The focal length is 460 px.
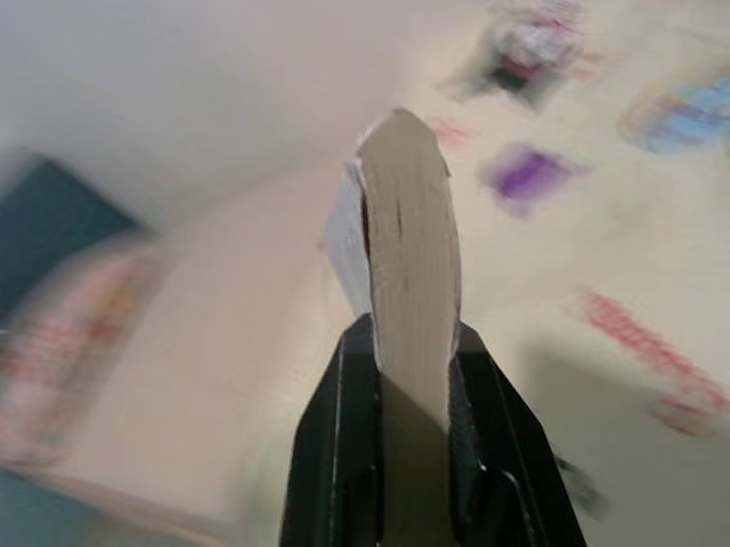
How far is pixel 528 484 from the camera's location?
6.3 cm

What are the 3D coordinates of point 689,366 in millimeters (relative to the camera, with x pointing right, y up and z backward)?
(225, -68, -320)

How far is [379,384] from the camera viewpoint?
0.076m

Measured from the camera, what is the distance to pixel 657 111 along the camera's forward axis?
506 mm

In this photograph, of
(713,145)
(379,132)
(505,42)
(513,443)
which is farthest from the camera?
(505,42)

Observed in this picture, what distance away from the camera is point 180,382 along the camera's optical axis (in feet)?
2.980

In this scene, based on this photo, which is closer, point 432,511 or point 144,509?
point 432,511

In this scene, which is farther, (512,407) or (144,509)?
(144,509)

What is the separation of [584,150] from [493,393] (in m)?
0.546

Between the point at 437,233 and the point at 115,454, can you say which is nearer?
the point at 437,233

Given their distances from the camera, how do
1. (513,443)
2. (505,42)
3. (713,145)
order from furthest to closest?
(505,42) → (713,145) → (513,443)

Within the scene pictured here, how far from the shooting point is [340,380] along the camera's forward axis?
7.7cm

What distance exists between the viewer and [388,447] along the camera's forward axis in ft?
0.239

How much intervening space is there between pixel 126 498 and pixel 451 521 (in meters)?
0.981

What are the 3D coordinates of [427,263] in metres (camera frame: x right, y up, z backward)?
(0.011, 0.001, -0.083)

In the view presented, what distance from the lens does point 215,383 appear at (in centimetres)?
84.7

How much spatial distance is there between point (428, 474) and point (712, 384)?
0.323 metres

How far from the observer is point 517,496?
0.205 feet

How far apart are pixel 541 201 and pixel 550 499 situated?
1.685 ft

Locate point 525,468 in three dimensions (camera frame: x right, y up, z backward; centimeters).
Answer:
(2.2, -2.8, -6.4)

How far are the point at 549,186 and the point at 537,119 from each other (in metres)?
0.148

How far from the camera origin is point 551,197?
0.525 meters

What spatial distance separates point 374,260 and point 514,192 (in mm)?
527
